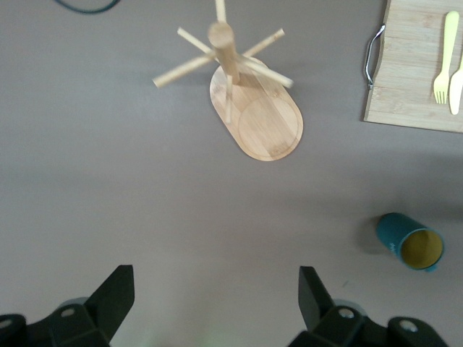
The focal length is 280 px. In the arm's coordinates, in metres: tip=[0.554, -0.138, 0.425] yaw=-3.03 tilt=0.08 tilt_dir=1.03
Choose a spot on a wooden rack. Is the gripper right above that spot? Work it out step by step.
Wooden rack: pixel (249, 100)
Where the gripper would land: (239, 174)
Offset right in the picture ≈ 0.023 m
Offset up in the picture ≈ 0.148 m
Picture right, in the arm's axes = (cos(yaw), sin(yaw)) = (cos(-3.03), sin(-3.03)) = (-0.994, -0.111)
Picture up, in the arm's axes = (-sin(yaw), cos(yaw)) = (0.111, -0.994)
Move = offset right × picture right + offset up × picture up = 0.023 × (-0.994, -0.111) + 0.148 × (0.111, -0.994) = (-0.006, -0.150) m
New position = tip + move = (0.554, -0.138) + (-0.006, -0.150) = (0.548, -0.288) m
Distance to move = √((-0.006)² + (-0.150)²) = 0.150 m
Lined up (within 0.02 m)? 0.150 ≥ 0.02, so no
